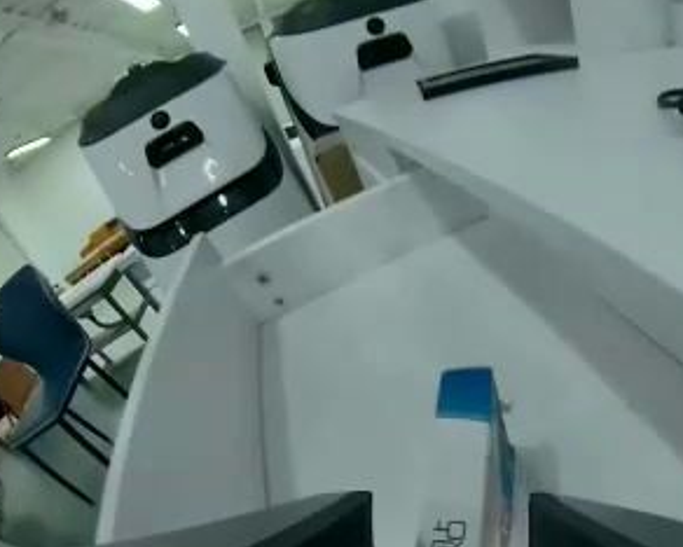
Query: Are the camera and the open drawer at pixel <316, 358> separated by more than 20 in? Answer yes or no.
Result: No.
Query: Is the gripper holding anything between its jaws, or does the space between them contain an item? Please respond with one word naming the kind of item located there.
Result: Box
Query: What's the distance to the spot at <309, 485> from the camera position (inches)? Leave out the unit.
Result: 8.3
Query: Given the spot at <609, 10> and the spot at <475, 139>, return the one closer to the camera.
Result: spot at <475, 139>
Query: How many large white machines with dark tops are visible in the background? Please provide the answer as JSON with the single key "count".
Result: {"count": 2}
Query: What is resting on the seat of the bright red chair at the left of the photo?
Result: The chair at the left of the photo is dark blue, not bright red.
